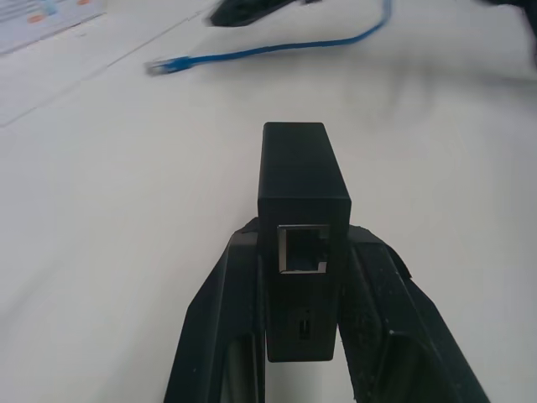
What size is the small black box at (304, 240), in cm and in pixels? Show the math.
Actual size ≈ 7.0 cm
Opposite edges: (304, 122), (304, 360)
Apparent size = 360 - 122 = 238 px
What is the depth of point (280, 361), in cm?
8.8
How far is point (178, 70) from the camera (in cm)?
30.6
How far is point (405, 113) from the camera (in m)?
0.274
